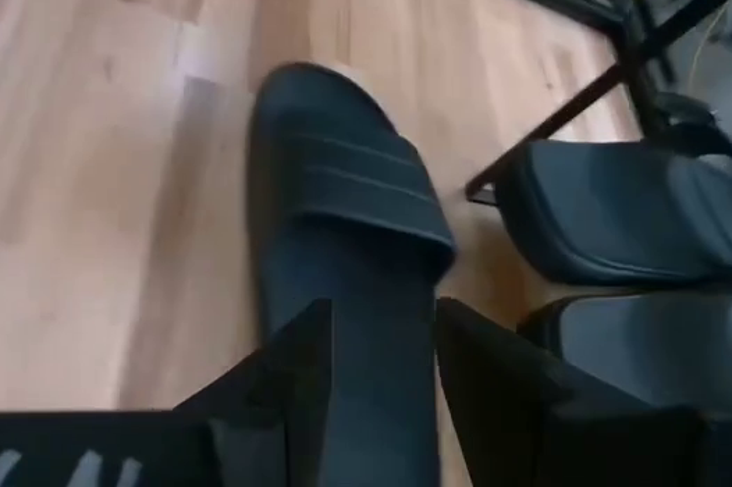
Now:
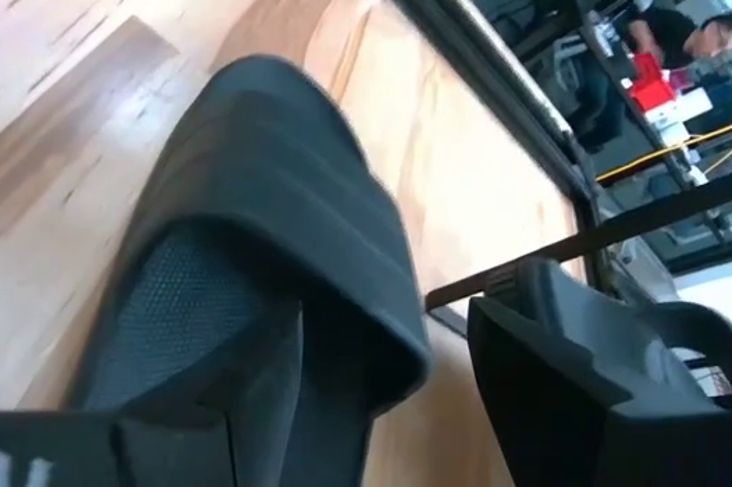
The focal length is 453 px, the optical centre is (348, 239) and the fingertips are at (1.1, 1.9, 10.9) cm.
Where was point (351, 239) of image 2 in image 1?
[388, 192]
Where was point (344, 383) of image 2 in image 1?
[407, 269]
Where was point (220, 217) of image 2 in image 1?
[299, 214]
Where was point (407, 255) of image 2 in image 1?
[424, 181]
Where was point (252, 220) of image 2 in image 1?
[319, 210]
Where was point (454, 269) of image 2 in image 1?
[484, 155]
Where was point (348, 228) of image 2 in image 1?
[385, 186]
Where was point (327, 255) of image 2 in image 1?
[368, 210]
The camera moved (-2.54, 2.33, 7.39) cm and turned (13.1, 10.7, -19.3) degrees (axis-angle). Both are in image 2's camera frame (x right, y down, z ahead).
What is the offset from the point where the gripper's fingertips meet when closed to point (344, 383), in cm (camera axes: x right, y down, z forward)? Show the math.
In image 1: (407, 269)
Lens distortion: small
Without the rotation = (407, 269) rotated by (-13.1, -10.7, 19.3) degrees = (292, 379)
Parallax in x = 292 - 344 = -52 px
Pixels from centre = 292 - 348 = -56 px
Depth = (focal length * move right - pixels from centre * move ahead) / parallax = (453 * (-2.54) - (-56) * 7.39) / (-52) = (-1150.62 - (-413.84)) / (-52) = -736.78 / (-52) = 14.2 cm
Right of the camera = (x - centre x) * depth / focal length = (344 - 348) * 14.2 / 453 = -0.1 cm
Down from the camera = (y - centre y) * depth / focal length = (383 - 239) * 14.2 / 453 = 4.5 cm
From the fingertips = (right, down, depth) - fingertips = (-0.1, 4.5, 14.2) - (1.1, 1.9, 10.9) = (-1.2, 2.6, 3.3) cm
Between the fingers? no
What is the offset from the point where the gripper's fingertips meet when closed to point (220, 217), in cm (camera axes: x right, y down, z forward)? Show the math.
In image 1: (299, 214)
Lens distortion: small
Without the rotation = (299, 214) rotated by (-13.1, -10.7, 19.3) degrees = (205, 287)
Parallax in y = 287 - 217 = 70 px
Pixels from centre = 287 - 239 = 48 px
Depth = (focal length * move down - pixels from centre * move ahead) / parallax = (453 * 2.33 - 48 * 7.39) / 70 = (1055.49 - 354.72) / 70 = 700.77 / 70 = 10.0 cm
Right of the camera = (x - centre x) * depth / focal length = (220 - 348) * 10.0 / 453 = -2.8 cm
Down from the camera = (y - centre y) * depth / focal length = (217 - 239) * 10.0 / 453 = -0.5 cm
From the fingertips = (right, down, depth) - fingertips = (-2.8, -0.5, 10.0) - (1.1, 1.9, 10.9) = (-3.9, -2.4, -0.9) cm
Between the fingers? no
